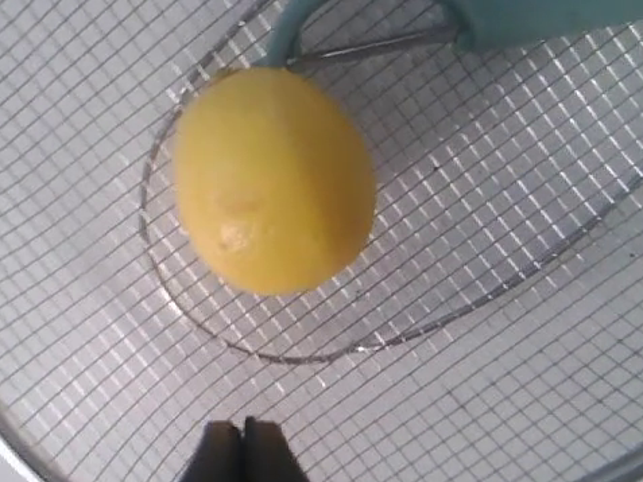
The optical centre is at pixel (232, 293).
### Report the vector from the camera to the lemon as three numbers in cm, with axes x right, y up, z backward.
(1.1, 2.8, -16.3)

